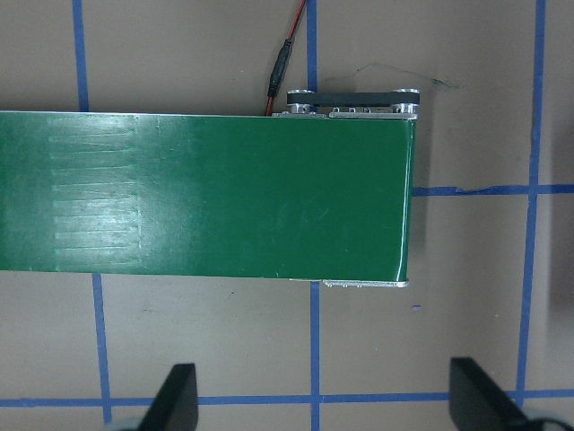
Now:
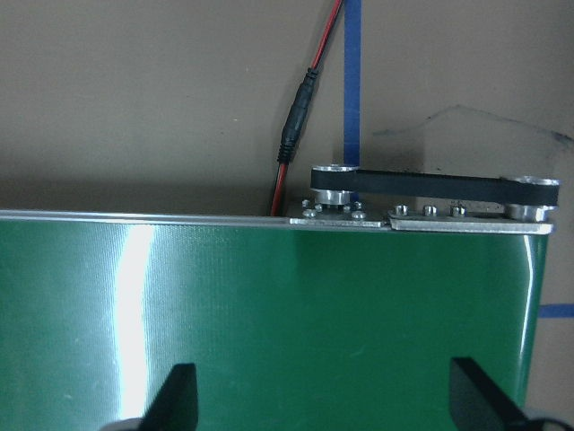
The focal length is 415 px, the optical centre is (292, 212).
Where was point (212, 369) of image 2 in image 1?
[230, 204]
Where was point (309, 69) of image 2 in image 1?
[286, 40]
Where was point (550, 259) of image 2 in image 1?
[435, 157]
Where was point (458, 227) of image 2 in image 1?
[365, 115]
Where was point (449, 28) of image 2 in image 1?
[367, 17]
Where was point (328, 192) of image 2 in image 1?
[297, 105]
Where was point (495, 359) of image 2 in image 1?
[391, 195]
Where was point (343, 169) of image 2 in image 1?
[305, 91]
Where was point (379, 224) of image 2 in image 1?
[323, 115]
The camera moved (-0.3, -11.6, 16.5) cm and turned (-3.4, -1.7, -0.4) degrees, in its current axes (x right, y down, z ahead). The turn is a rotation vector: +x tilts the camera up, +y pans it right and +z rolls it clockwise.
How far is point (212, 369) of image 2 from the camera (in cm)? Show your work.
Match in image 1: (230, 204)
Lens distortion: small
With the camera's turn undone = (230, 204) rotated by (3.4, 1.7, 0.4) degrees = (243, 179)
Disparity in y = 179 - 369 = -190 px
Pixels from centre = 179 - 212 = -33 px
Depth = (focal length × move down - pixels from centre × move ahead) / disparity = (415 × (-11.6) - (-33) × 16.5) / (-190) = (-4814 - (-544.5)) / (-190) = -4269.5 / (-190) = 22.5 cm
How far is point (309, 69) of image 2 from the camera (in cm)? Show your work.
Match in image 1: (286, 40)
Lens distortion: small
With the camera's turn undone = (286, 40) rotated by (3.4, 1.7, 0.4) degrees = (300, 10)
Disparity in y = 10 - 69 = -59 px
Pixels from centre = 10 - 212 = -202 px
Depth = (focal length × move down - pixels from centre × move ahead) / disparity = (415 × (-11.6) - (-202) × 16.5) / (-59) = (-4814 - (-3333)) / (-59) = -1481 / (-59) = 25.1 cm
